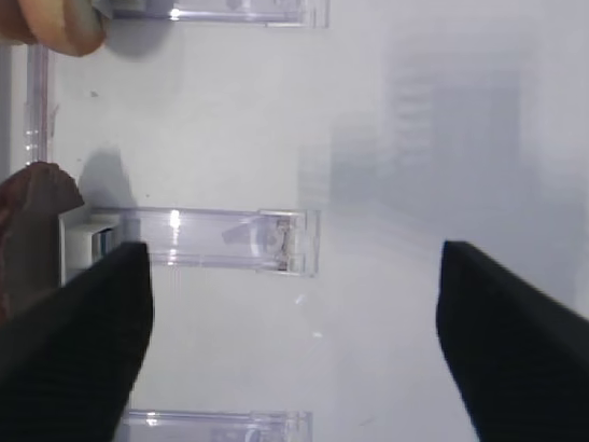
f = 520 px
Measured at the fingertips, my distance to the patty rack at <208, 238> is 20.8 centimetres.
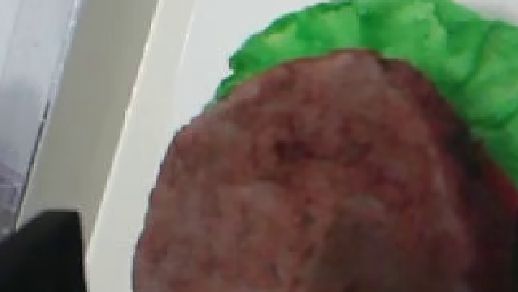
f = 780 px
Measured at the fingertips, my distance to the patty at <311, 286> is 3.7 centimetres.
